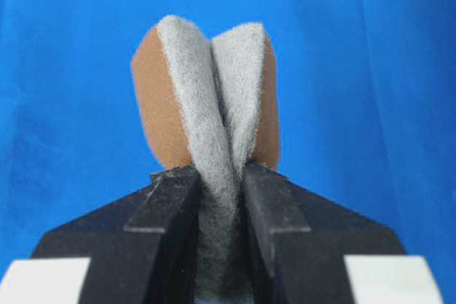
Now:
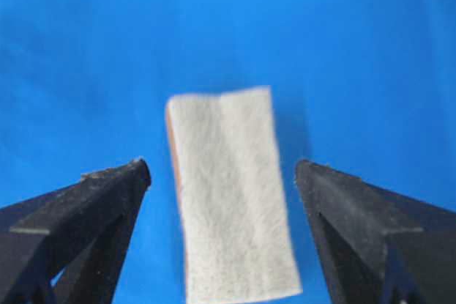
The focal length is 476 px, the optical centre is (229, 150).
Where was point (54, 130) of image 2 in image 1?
[53, 208]
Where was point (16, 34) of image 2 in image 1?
[26, 122]
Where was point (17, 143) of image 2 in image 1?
[19, 218]
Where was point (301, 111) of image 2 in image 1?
hidden
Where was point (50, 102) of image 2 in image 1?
[51, 183]
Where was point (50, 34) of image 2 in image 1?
[56, 122]
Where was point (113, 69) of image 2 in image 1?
[109, 155]
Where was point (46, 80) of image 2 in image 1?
[49, 162]
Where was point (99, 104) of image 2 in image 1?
[95, 185]
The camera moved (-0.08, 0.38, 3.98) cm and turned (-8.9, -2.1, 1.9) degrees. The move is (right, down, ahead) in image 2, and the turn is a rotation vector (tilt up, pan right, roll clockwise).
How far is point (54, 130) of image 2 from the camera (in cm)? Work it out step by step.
Match in image 1: (53, 208)
Lens distortion: small
With the camera's turn undone = (53, 208) rotated by (8.9, 2.1, -1.9) degrees = (75, 139)
Disparity in x = 75 - 54 = 21 px
Pixels from centre = 75 - 229 = -154 px
Depth = (focal length * move right - pixels from centre * move ahead) / disparity = (476 * (-0.08) - (-154) * 3.98) / 21 = (-38.08 - (-612.92)) / 21 = 574.84 / 21 = 27.4 cm
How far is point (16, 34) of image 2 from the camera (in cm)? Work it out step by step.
Match in image 1: (26, 122)
Lens distortion: small
With the camera's turn undone = (26, 122) rotated by (8.9, 2.1, -1.9) degrees = (40, 54)
Disparity in x = 40 - 16 = 24 px
Pixels from centre = 40 - 229 = -189 px
Depth = (focal length * move right - pixels from centre * move ahead) / disparity = (476 * (-0.08) - (-189) * 3.98) / 24 = (-38.08 - (-752.22)) / 24 = 714.14 / 24 = 29.8 cm
